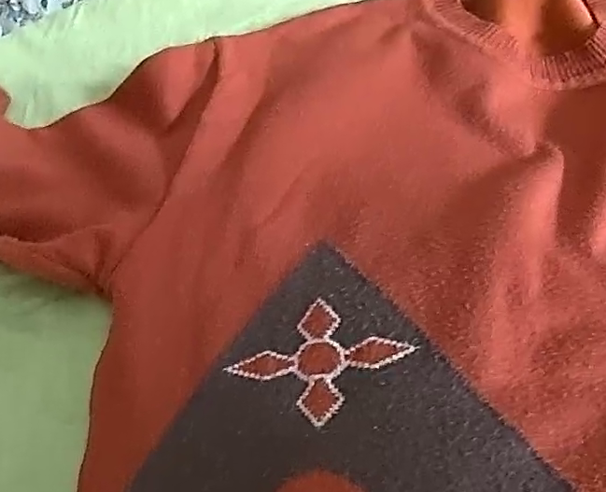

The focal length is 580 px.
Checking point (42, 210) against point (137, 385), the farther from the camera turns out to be point (42, 210).
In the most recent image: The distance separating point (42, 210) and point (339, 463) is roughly 23.2 cm.
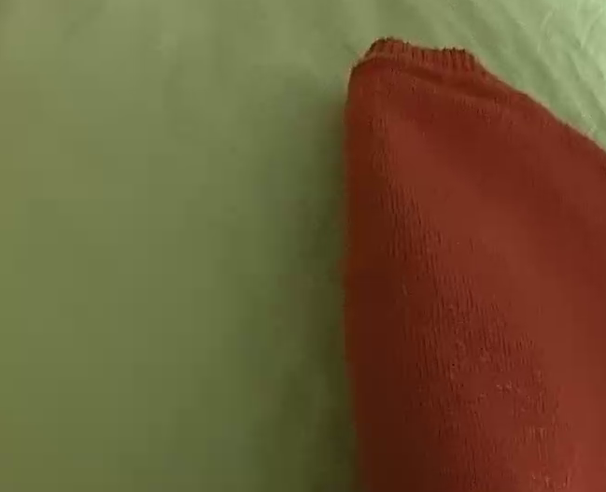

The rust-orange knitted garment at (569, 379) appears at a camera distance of 14.3 cm.
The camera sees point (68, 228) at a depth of 18.1 cm.
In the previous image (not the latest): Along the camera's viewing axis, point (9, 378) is 28.4 cm out.
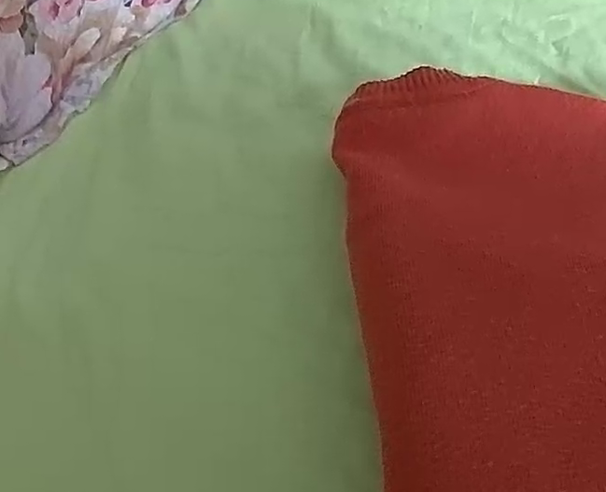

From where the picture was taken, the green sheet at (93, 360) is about 28.4 cm away.
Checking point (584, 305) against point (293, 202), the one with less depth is point (584, 305).
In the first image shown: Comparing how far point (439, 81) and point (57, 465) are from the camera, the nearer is point (57, 465).
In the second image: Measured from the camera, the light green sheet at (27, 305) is 16.4 cm away.
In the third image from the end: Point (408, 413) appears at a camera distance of 20.8 cm.
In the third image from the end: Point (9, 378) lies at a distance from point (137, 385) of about 10.2 cm.
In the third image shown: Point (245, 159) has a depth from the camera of 35.2 cm.
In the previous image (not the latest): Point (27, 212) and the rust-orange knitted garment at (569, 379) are 17.8 cm apart.
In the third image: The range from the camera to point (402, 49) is 37.9 cm.
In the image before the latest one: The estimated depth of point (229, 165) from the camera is 20.9 cm.
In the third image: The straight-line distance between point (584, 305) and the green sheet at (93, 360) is 23.5 cm.
